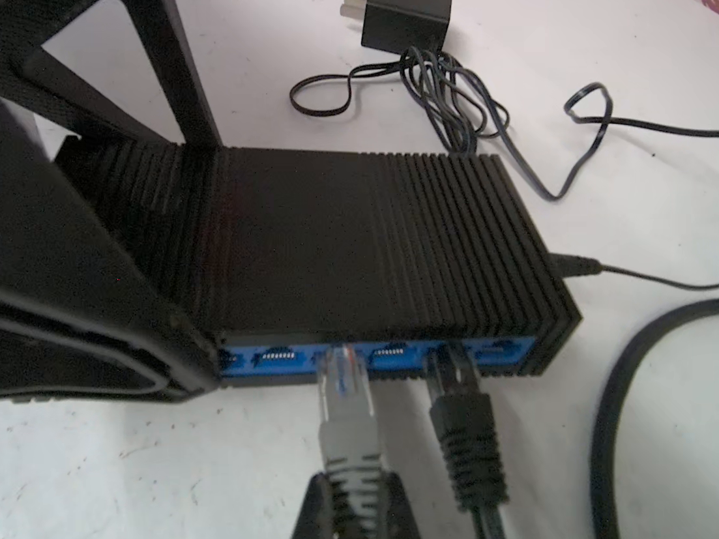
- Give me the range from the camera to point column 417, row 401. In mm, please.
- 149mm
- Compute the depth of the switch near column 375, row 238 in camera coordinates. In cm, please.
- 12.1cm
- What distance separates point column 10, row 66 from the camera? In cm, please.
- 11.4cm
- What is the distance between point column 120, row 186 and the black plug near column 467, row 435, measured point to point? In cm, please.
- 11.0cm
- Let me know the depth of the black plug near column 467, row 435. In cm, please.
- 9.9cm
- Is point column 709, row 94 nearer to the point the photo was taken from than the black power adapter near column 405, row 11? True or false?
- false
